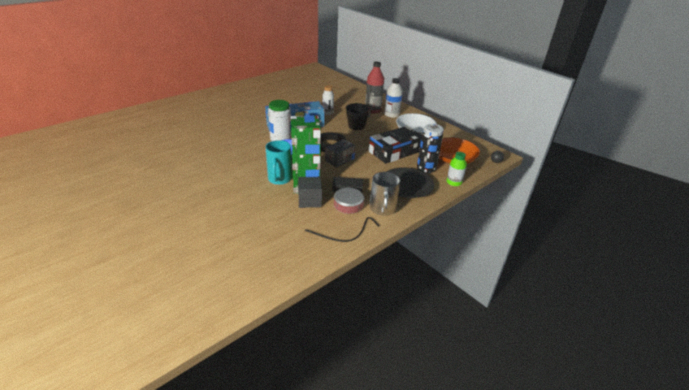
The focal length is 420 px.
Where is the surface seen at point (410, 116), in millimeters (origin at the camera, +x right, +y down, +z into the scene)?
(254, -300, 1605)

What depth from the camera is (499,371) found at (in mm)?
1809

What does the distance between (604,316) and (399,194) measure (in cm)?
152.7

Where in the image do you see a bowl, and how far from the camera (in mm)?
(414, 121), 1607 mm

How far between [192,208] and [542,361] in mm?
1631

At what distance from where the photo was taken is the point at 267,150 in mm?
1210

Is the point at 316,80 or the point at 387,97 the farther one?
the point at 316,80

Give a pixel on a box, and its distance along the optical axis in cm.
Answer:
(305, 148), 114.5 cm

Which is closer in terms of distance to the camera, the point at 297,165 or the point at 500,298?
the point at 297,165

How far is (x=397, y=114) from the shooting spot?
167.1 cm

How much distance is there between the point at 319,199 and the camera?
1168 millimetres

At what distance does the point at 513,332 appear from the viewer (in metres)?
1.973

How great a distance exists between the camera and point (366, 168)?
136.0 centimetres

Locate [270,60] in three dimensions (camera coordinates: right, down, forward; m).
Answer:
(-0.349, -0.631, 1.969)

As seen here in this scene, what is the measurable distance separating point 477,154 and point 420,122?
0.290 meters

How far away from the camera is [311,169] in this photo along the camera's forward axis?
1189 millimetres

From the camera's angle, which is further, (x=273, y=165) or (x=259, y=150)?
(x=259, y=150)

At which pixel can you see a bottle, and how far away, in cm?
(328, 100), 162.6 cm

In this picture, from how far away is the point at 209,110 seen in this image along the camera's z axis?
165.4 centimetres

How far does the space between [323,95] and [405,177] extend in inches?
20.69
